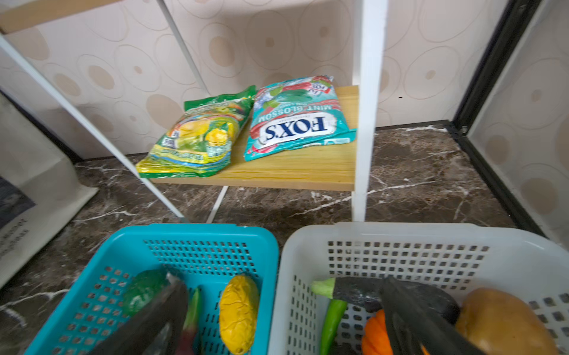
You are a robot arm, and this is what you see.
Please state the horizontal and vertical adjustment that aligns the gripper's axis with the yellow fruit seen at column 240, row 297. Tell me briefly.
Shift 0.054 m to the left and 0.155 m down.
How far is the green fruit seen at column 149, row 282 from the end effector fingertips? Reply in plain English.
About 0.276 m from the green fruit seen at column 149, row 282.
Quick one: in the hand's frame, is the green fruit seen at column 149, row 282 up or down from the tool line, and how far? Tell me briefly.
It's 0.162 m down.
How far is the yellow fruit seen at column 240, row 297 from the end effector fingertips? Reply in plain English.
About 0.192 m from the yellow fruit seen at column 240, row 297.
